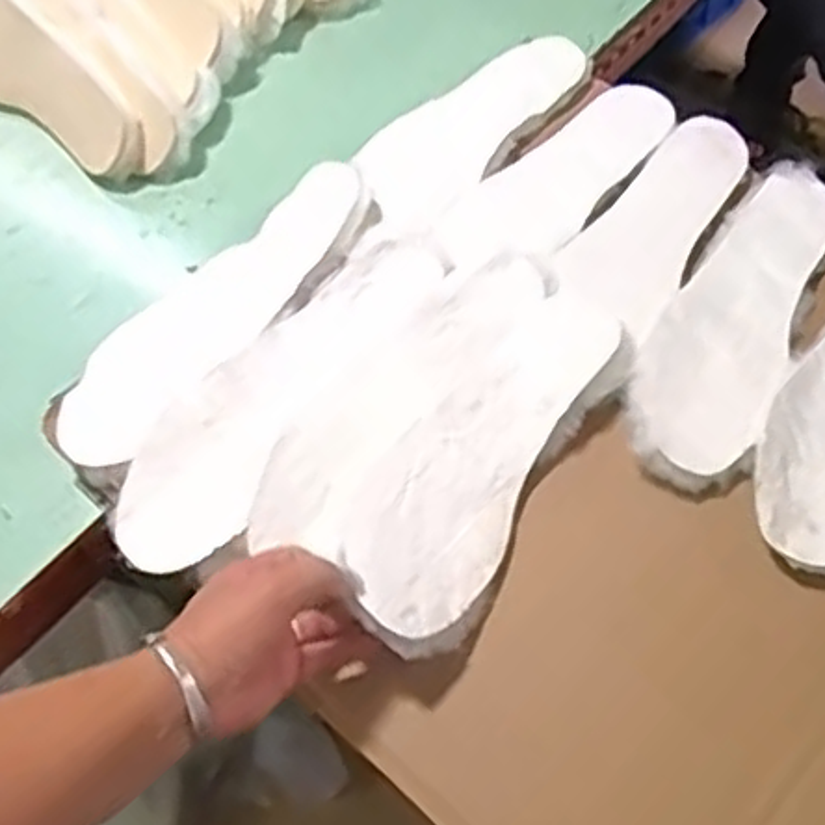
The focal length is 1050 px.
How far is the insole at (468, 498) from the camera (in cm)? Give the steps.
Edge pixels: (567, 294), (373, 633)
True size ≈ 23.8 cm
Size in the image = √((567 − 373)² + (633 − 294)²) = 391 px
Depth = focal length × true size ÷ size in the image = 1050 × 23.8 ÷ 391 = 63.9 cm
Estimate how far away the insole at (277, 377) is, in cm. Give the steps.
Edge pixels: (409, 238), (144, 573)
True size ≈ 27.1 cm
Size in the image = √((409 − 144)² + (573 − 238)²) = 427 px
Depth = focal length × true size ÷ size in the image = 1050 × 27.1 ÷ 427 = 66.6 cm
